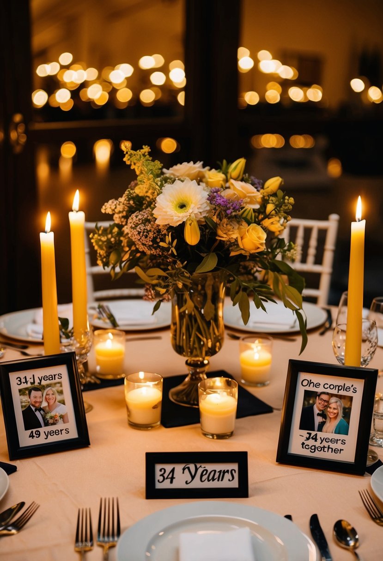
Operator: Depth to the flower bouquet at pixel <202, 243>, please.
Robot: 1.43 m
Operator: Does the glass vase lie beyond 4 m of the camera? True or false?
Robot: false
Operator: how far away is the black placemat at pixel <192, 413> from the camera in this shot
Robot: 1.49 m
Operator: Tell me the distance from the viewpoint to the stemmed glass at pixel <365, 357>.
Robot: 1.47 m
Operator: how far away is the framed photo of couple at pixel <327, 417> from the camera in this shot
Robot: 1.34 m
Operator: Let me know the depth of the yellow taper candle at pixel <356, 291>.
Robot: 1.37 m
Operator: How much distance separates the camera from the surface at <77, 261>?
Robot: 1.52 m
